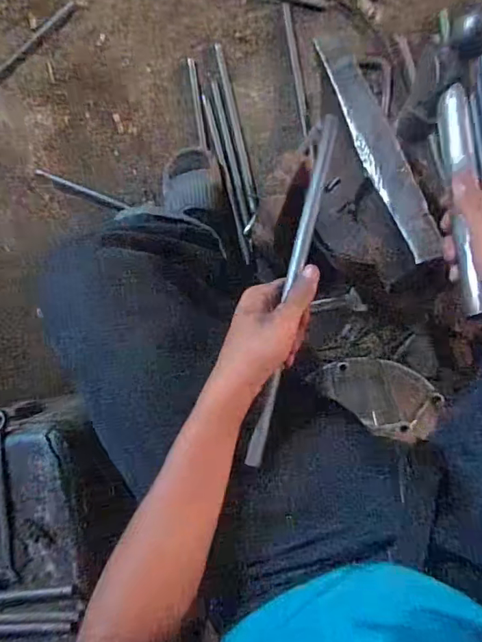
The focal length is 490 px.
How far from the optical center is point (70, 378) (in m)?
0.603

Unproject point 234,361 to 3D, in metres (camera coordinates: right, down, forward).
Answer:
(-0.006, 0.035, 0.425)

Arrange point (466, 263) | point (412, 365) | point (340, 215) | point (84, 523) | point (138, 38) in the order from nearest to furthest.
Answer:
point (466, 263) < point (84, 523) < point (340, 215) < point (412, 365) < point (138, 38)

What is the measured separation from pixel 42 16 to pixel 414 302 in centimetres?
93.4

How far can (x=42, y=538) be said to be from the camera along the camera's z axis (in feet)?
1.971

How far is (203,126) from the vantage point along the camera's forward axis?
0.942 metres

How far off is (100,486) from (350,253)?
486 mm

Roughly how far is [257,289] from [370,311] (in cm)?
50.4

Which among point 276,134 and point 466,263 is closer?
point 466,263

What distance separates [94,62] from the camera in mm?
991

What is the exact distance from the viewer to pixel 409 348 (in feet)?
2.912

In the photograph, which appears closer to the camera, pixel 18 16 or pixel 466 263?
pixel 466 263

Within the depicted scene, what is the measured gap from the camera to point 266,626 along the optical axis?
0.378 metres

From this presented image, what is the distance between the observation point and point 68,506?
59.7cm

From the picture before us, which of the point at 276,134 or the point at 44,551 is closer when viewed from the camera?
the point at 44,551

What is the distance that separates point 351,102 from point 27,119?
71.2cm

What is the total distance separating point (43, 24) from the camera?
3.288 ft

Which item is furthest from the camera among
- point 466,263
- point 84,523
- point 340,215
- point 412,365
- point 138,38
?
point 138,38

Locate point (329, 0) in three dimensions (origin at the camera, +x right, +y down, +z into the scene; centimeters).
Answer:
(16.8, -60.7, 93.1)

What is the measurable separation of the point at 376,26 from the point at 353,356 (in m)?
0.617

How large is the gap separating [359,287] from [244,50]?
50.7 cm

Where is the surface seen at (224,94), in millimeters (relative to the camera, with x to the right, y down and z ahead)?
(-32, -436, 947)

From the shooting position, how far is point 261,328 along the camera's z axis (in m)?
0.426
